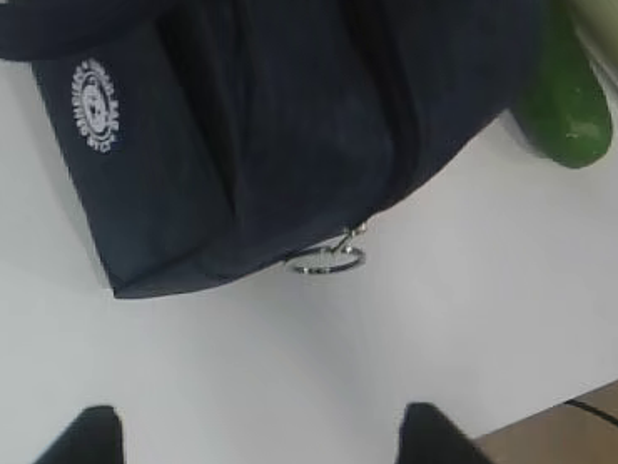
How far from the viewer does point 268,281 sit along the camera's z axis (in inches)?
15.09

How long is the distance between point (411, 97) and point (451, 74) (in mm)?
15

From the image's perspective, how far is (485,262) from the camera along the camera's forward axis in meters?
0.428

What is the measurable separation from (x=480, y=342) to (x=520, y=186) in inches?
3.47

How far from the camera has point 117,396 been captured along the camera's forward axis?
1.143ft

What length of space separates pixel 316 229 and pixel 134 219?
8.8 cm

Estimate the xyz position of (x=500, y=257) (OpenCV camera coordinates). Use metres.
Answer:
(0.098, 0.013, 0.432)

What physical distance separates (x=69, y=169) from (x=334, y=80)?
0.168 metres

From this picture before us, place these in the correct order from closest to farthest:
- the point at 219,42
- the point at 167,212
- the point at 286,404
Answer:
the point at 219,42 < the point at 167,212 < the point at 286,404

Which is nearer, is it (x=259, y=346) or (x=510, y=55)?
(x=510, y=55)

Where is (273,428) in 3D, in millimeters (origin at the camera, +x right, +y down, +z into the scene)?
(-16, 89, 369)

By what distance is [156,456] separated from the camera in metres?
0.349

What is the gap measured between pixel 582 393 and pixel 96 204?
264mm

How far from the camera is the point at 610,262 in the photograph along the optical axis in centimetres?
45.4

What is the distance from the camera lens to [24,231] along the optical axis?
35.0 centimetres

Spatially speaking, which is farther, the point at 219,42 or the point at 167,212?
the point at 167,212

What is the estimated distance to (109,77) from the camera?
28.5cm

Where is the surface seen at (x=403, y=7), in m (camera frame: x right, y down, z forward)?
(0.026, -0.062, 0.230)

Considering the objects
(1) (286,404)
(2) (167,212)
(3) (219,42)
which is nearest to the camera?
(3) (219,42)

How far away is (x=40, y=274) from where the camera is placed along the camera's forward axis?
348 millimetres

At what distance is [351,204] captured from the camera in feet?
0.781
